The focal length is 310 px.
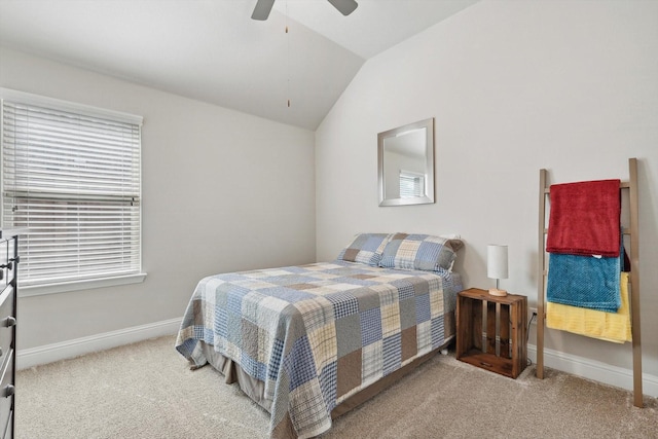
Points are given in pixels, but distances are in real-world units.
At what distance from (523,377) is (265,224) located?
291cm

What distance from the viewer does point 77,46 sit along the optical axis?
7.93 ft

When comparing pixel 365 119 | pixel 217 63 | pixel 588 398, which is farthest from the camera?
pixel 365 119

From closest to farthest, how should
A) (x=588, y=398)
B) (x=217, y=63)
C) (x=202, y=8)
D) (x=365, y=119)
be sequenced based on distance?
(x=588, y=398) < (x=202, y=8) < (x=217, y=63) < (x=365, y=119)

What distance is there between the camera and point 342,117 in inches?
155

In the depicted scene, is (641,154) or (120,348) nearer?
(641,154)

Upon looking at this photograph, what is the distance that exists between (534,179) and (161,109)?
3.38 metres

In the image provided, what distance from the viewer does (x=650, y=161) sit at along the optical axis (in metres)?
1.93

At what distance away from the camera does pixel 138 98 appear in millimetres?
2887

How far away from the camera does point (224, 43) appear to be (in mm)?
2820

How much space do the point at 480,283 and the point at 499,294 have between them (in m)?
0.40

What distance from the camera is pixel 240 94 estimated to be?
338cm

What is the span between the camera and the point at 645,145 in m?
1.95

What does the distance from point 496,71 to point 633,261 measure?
5.62 ft

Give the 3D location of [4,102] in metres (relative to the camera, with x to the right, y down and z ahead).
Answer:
(-2.40, -0.87, 2.28)

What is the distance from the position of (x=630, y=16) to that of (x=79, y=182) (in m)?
4.21

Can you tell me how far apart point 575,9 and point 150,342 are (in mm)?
4309

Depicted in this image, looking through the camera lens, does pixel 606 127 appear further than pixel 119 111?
No

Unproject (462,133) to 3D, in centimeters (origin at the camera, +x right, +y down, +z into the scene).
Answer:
(121, -79, 282)

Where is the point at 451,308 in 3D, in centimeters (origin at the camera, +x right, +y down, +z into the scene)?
(100, 73, 251)

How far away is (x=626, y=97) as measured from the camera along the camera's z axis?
2012 millimetres

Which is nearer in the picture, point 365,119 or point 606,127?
point 606,127

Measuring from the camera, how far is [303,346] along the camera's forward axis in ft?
4.91
